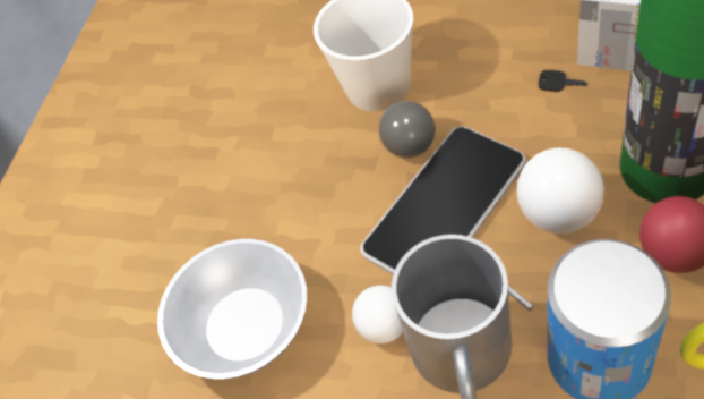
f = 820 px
| the key @ (x=556, y=81) observed depth | 73.4 centimetres. |
| distance from point (x=367, y=69) to the key @ (x=556, y=81) | 17.7 centimetres. |
| camera range to point (x=395, y=10) | 73.1 centimetres. |
| viewer distance to the ball @ (x=406, y=129) | 68.3 centimetres. |
